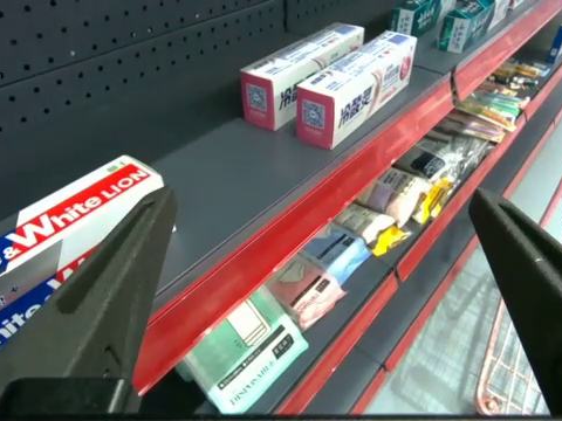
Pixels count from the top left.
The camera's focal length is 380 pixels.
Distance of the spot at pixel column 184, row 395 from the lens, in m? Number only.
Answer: 0.623
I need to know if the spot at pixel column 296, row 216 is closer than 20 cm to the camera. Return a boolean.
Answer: false
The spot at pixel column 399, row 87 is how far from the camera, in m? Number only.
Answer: 0.472
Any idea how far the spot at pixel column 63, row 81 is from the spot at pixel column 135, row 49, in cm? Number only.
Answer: 9.8
